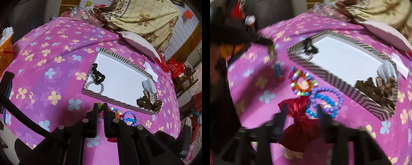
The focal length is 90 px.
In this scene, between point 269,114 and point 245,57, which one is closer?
point 269,114

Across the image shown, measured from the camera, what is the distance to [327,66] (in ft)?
0.833

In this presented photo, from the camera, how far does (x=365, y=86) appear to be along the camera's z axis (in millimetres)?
187

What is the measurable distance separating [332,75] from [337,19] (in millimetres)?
830

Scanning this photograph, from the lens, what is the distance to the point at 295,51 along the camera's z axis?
28.8cm

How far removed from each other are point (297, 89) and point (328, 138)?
0.485 ft

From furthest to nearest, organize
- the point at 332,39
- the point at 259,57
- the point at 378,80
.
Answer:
1. the point at 332,39
2. the point at 259,57
3. the point at 378,80

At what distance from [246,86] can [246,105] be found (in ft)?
0.217

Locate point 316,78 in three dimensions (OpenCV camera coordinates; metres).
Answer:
(0.013, -0.010, 0.228)

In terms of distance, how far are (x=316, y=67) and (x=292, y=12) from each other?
1.796m

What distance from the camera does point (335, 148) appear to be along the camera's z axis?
0.052 metres

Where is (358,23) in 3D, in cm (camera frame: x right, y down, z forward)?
(47.8, -55.9, 66.3)

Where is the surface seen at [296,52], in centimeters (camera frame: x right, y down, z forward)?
(-4.8, -10.2, 29.1)

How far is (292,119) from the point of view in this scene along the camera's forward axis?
166 mm

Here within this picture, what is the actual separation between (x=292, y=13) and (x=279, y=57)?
168.3 cm

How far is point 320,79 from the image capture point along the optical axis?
0.742 ft

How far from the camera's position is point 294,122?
0.153 meters

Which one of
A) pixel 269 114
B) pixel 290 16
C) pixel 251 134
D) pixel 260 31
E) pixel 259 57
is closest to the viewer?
pixel 251 134

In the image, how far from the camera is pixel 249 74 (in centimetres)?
25.3

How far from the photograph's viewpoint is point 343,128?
2.86 inches

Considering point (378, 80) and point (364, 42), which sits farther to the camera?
point (364, 42)

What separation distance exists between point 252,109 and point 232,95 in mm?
103

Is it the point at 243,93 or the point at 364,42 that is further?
the point at 364,42
